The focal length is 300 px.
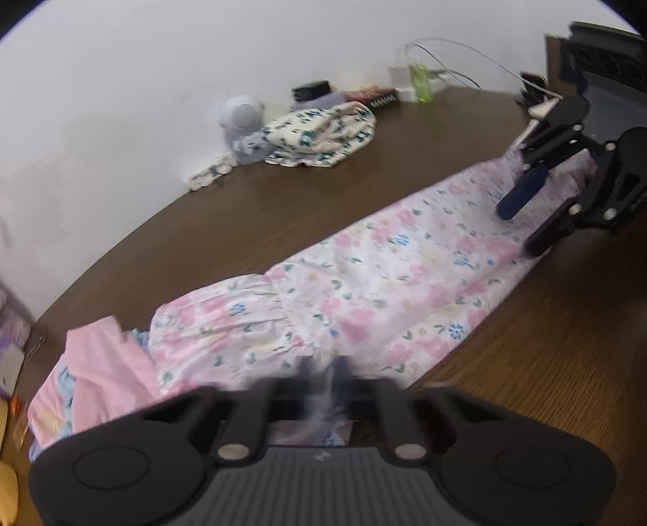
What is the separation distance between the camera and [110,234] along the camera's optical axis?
49.6cm

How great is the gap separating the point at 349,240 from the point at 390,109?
46.0cm

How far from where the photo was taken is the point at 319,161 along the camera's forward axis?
1.344 feet

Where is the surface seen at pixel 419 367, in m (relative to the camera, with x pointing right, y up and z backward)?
(0.056, -0.046, -0.169)

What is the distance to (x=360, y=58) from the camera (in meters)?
0.556

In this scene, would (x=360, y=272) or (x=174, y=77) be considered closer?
(x=360, y=272)

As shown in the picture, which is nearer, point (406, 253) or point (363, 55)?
point (406, 253)

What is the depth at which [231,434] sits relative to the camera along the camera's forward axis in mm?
66

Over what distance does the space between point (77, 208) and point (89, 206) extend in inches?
1.13

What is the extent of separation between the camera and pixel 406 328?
0.189 m

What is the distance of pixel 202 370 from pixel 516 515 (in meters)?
0.182

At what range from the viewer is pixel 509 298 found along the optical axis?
182 millimetres

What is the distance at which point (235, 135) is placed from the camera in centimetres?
50.2

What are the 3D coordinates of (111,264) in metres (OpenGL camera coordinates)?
(-0.381, 0.046, -0.443)

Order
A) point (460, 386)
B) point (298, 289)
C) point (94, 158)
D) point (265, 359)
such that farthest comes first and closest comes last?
point (94, 158), point (298, 289), point (265, 359), point (460, 386)

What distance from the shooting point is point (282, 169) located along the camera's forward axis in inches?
17.54

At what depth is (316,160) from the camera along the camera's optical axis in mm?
412

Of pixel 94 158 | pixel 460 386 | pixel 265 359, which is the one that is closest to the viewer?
pixel 460 386

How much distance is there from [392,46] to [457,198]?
62.8 centimetres

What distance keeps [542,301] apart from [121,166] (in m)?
0.653

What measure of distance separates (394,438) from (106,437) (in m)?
0.071

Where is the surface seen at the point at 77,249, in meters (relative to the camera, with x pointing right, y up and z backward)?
(-0.511, 0.084, -0.466)
